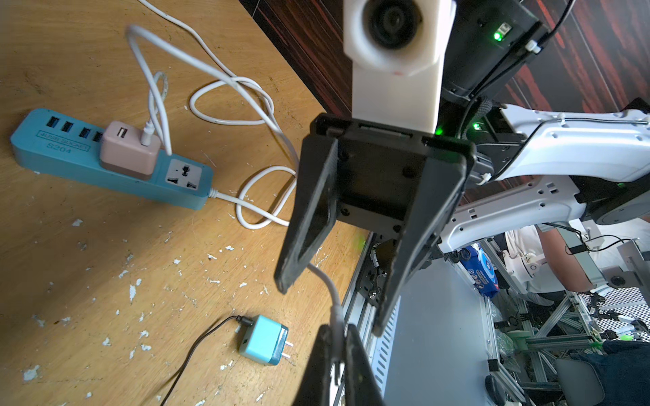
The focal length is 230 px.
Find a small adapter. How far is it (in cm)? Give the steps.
Pixel: (129, 158)
Opposite edges: (122, 173), (135, 128)
Size in the image = √((135 − 122)² + (173 − 128)²) = 47 px
Real size ≈ 4.7 cm
Depth = focal length × real size / size in the image = 230 × 4.7 / 47 = 23.0 cm
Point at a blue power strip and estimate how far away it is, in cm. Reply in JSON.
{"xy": [66, 138], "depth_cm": 21.8}
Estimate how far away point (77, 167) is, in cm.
21.8
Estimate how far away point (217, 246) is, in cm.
29.9
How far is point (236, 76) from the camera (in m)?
0.443
